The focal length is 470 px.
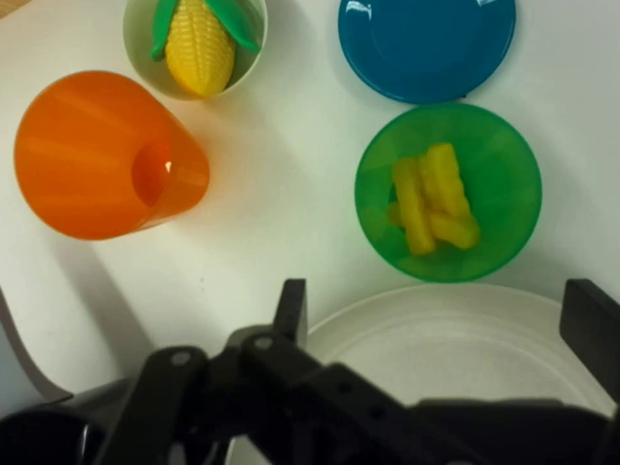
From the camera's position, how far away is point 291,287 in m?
0.147

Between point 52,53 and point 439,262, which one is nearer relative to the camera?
point 439,262

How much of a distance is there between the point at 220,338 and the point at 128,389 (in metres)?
0.056

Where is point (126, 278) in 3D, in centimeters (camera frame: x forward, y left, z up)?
(30.0, 11.3, -2.8)

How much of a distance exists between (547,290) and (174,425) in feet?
0.757

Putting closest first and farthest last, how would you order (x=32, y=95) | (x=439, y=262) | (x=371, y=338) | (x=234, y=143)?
(x=439, y=262) < (x=371, y=338) < (x=234, y=143) < (x=32, y=95)

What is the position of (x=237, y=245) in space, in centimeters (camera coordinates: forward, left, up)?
(28.8, 4.3, -0.8)

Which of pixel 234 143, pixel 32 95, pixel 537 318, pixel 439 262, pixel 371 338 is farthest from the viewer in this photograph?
pixel 32 95

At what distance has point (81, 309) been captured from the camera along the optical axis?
305mm

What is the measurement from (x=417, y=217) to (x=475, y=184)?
0.039 m

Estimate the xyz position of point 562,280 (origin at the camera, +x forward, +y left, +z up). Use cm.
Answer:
(25.6, -14.1, -2.7)

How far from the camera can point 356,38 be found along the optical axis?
0.871 ft

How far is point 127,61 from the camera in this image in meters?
0.296

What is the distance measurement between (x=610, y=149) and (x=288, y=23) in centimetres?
19.6

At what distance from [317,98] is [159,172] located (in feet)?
0.344

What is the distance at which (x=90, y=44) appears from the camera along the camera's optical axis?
0.301 m

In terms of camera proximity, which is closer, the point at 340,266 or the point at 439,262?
the point at 439,262

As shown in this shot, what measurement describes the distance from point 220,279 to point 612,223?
226mm

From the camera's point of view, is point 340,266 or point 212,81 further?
point 340,266

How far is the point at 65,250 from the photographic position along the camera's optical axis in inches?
12.05

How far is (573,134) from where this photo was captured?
0.255m

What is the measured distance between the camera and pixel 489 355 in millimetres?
258

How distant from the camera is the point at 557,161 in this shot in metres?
0.256
